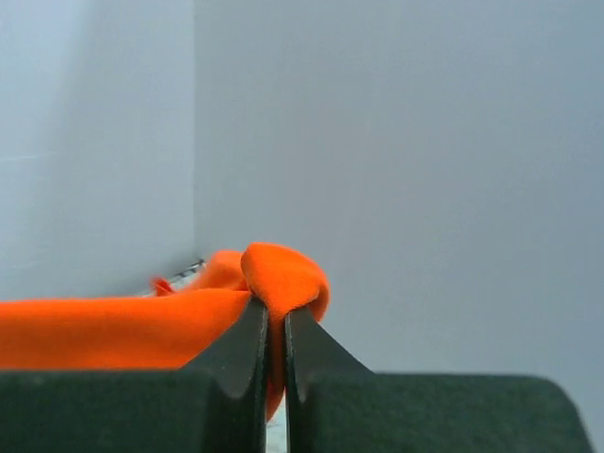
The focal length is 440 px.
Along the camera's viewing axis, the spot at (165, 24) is 72.9 cm out.
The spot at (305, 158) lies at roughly 68.4 cm from the camera.
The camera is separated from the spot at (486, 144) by 48.8 cm.
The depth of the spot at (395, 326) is 65.2 cm.
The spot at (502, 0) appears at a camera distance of 43.5 cm.
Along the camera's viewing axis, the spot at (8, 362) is 14.0 cm out.
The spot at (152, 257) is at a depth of 92.9 cm.
